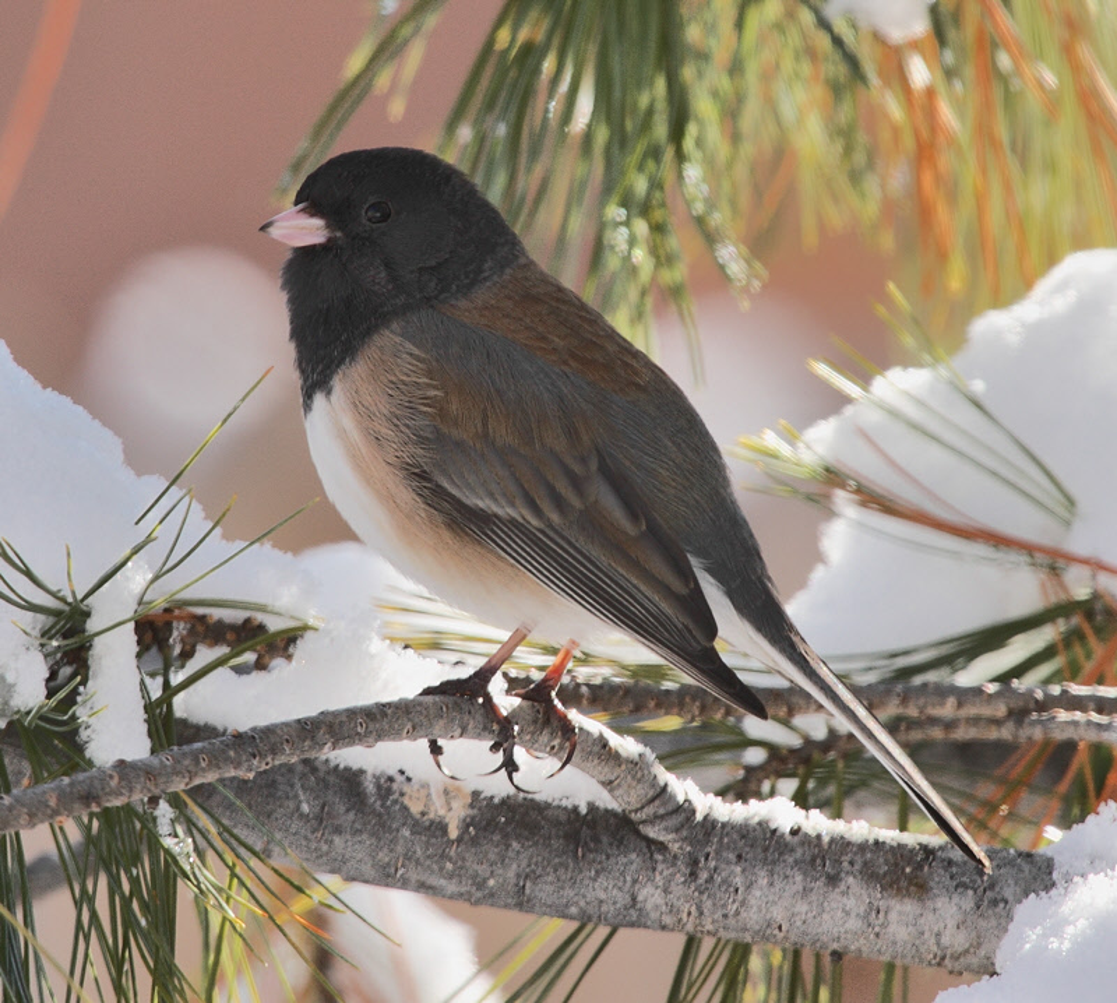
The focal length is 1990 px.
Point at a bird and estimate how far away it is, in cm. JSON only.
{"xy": [528, 449], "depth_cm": 28.9}
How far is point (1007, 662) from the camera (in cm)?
30.6
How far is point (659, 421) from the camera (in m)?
0.293
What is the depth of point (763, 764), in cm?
28.3
